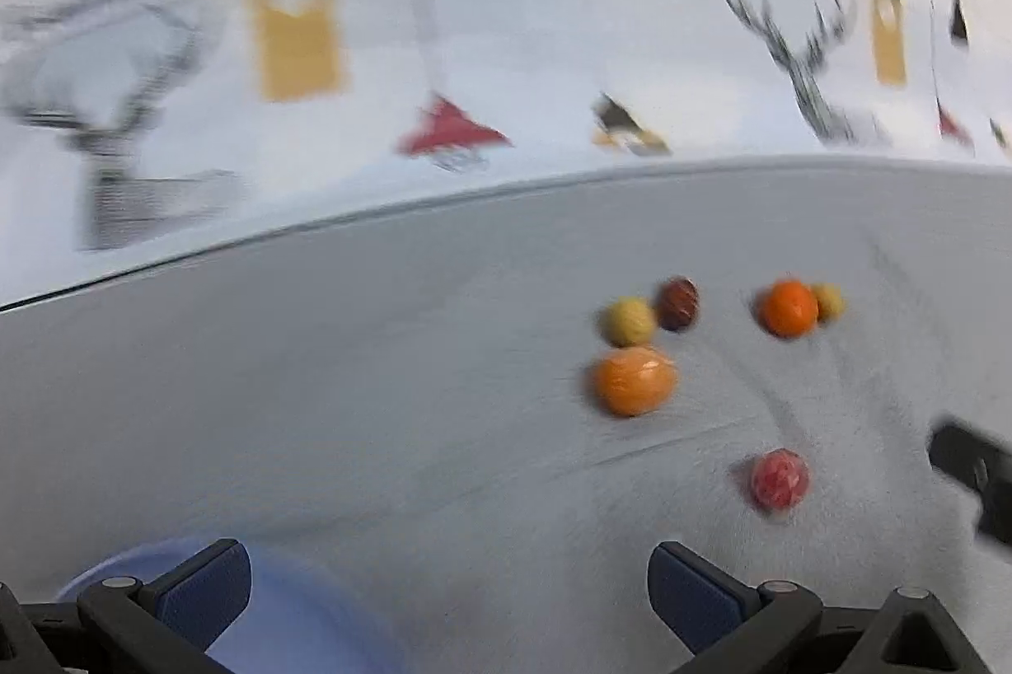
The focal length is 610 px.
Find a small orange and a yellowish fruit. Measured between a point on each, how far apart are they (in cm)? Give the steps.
Small orange: at (634, 381), depth: about 29.4 cm
Yellowish fruit: at (629, 321), depth: about 32.0 cm
Difference in the image plane: about 3.3 cm
Depth difference = 32.0 - 29.4 = 2.6 cm
Total distance = sqrt(difference in the image plane^2 + depth difference^2) = sqrt(3.3^2 + 2.6^2) = 4.2 cm
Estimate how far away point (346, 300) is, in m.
0.345
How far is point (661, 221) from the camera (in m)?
0.384
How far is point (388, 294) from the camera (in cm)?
34.8
